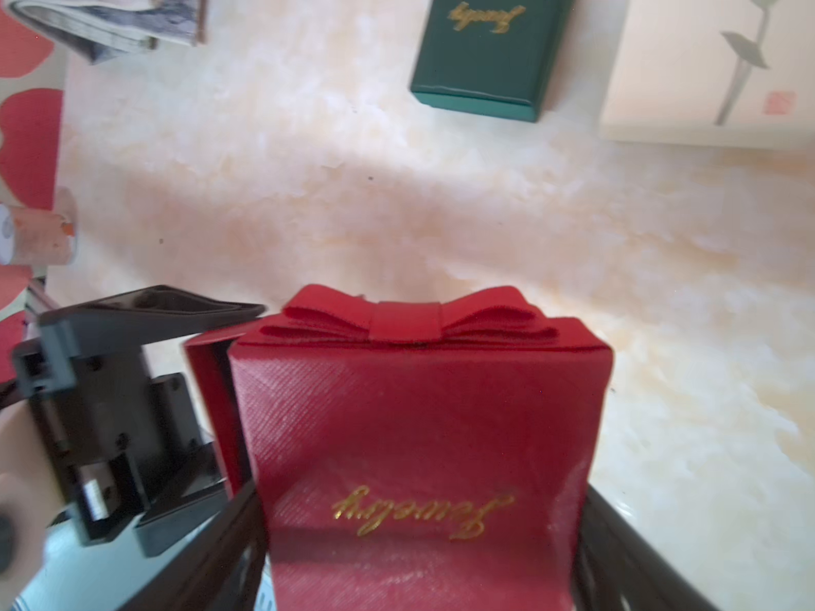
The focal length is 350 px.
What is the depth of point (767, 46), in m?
0.154
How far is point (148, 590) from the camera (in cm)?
6.1
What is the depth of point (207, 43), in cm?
35.8
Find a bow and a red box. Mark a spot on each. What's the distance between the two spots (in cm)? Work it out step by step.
Bow: at (323, 316), depth ≈ 7.8 cm
Red box: at (457, 395), depth ≈ 7.4 cm
Offset in the image plane ≈ 3.4 cm
Depth offset = 7.8 - 7.4 = 0.4 cm
Distance = √(offset in the image plane² + depth offset²) = √(3.4² + 0.4²) = 3.4 cm
